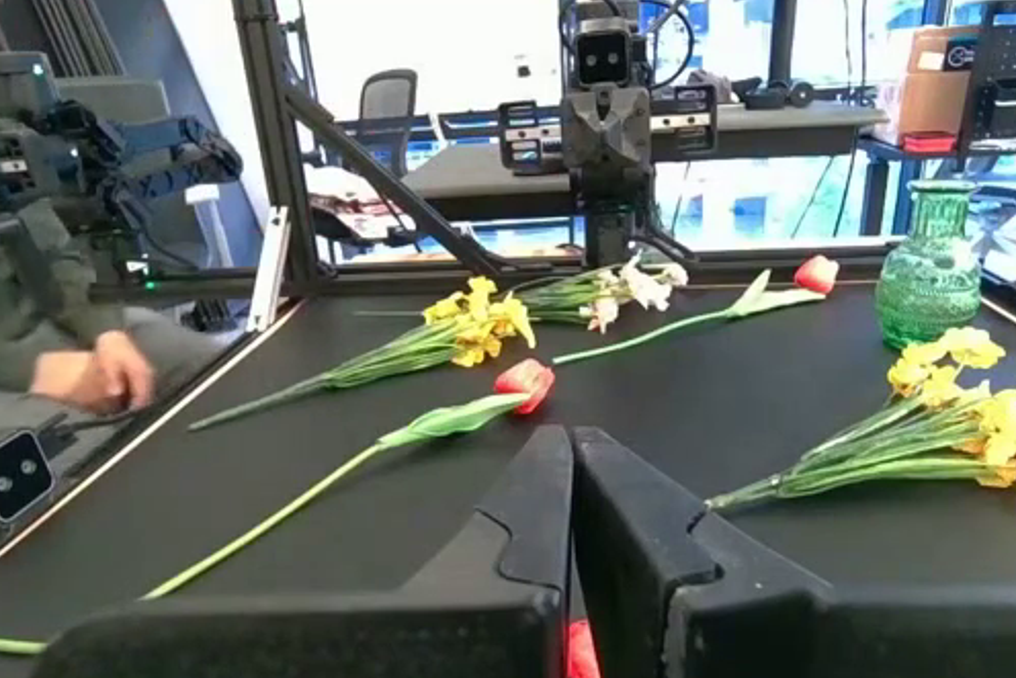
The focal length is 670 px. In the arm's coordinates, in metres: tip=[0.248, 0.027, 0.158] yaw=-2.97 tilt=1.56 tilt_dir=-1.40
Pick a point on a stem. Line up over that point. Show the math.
Stem: pixel (349, 465)
Where the gripper would land: below the picture
Offset right in the picture ≈ -0.132 m
Offset up in the picture ≈ 0.277 m
Picture right, in the arm's axes = (cos(yaw), sin(yaw)) = (cos(-2.97), sin(-2.97)) = (-0.985, -0.171)
Picture up, in the arm's axes = (-sin(yaw), cos(yaw)) = (0.171, -0.985)
Move = offset right · picture right + offset up · picture up = -0.132 · (-0.985, -0.171) + 0.277 · (0.171, -0.985) = (0.177, -0.250) m
Goal = tip + move = (0.248, 0.027) + (0.177, -0.250) = (0.425, -0.223) m
Distance to move = √(0.177² + (-0.250)²) = 0.306 m
Already lined up (within 0.02 m)? 0.306 ≥ 0.02, so no
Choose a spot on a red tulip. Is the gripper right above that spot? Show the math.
Red tulip: pixel (527, 379)
Where the gripper would land: below the picture
Offset right in the picture ≈ -0.015 m
Offset up in the picture ≈ 0.342 m
Picture right, in the arm's axes = (cos(yaw), sin(yaw)) = (cos(-2.97), sin(-2.97)) = (-0.985, -0.171)
Picture up, in the arm's axes = (-sin(yaw), cos(yaw)) = (0.171, -0.985)
Move = offset right · picture right + offset up · picture up = -0.015 · (-0.985, -0.171) + 0.342 · (0.171, -0.985) = (0.073, -0.334) m
Goal = tip + move = (0.248, 0.027) + (0.073, -0.334) = (0.321, -0.307) m
Distance to move = √(0.073² + (-0.334)²) = 0.342 m
Lined up (within 0.02 m)? 0.342 ≥ 0.02, so no
